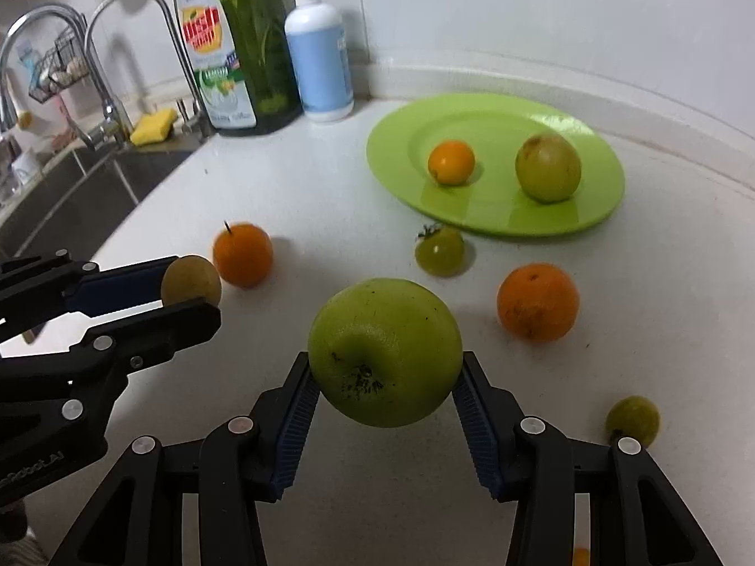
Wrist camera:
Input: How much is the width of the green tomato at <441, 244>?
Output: 2.8 cm
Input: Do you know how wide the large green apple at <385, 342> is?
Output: 4.6 cm
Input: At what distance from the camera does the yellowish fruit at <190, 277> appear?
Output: 11.6 cm
